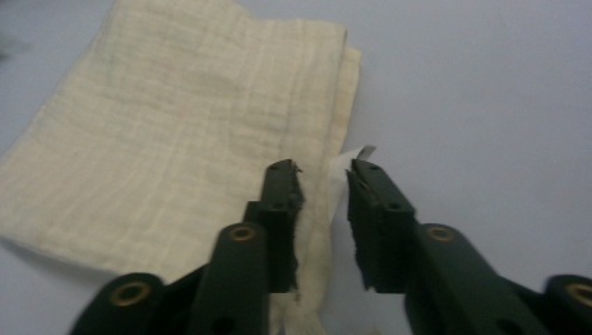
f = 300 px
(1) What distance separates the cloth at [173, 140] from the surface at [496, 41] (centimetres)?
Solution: 19.4 cm
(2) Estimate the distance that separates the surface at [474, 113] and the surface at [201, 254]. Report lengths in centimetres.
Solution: 14.7 cm
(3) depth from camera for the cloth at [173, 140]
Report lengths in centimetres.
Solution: 16.0 cm
